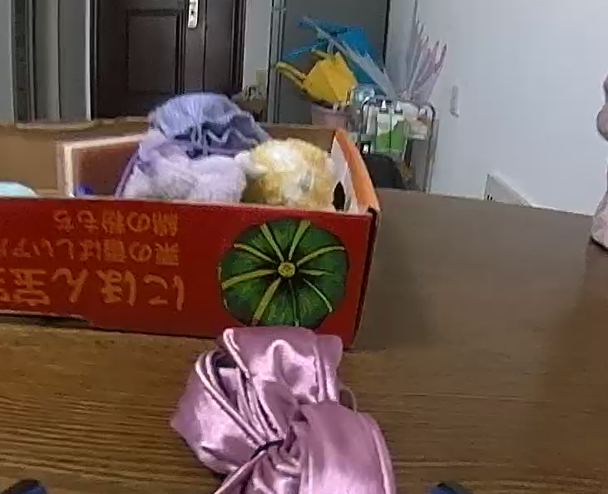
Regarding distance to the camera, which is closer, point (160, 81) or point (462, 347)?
point (462, 347)

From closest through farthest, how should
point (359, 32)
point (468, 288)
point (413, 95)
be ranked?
point (468, 288)
point (413, 95)
point (359, 32)

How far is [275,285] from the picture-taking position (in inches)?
11.20

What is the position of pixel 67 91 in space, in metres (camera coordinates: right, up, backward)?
(-1.627, 1.141, -4.070)

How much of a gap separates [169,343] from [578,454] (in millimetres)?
195

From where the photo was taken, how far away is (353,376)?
0.917 feet

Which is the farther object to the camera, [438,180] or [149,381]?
[438,180]

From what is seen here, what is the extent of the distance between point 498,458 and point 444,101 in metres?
1.814

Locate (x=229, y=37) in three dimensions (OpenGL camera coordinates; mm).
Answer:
(-530, 1619, -4533)

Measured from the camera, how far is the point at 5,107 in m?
3.135

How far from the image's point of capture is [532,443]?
24.1cm

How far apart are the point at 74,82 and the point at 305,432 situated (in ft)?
14.975

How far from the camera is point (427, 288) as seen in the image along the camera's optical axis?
38.3 centimetres

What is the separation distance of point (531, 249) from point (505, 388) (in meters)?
0.228

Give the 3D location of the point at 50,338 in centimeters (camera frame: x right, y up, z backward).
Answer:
(-12.3, -4.3, -28.2)

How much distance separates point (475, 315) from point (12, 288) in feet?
0.836

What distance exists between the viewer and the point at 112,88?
4.581 meters

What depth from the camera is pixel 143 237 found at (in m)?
0.273

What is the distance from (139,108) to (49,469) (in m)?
4.773

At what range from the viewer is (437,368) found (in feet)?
0.956

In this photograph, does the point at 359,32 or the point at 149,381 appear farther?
the point at 359,32

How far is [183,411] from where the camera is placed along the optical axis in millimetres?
207

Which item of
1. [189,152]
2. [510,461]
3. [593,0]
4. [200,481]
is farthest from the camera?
[593,0]
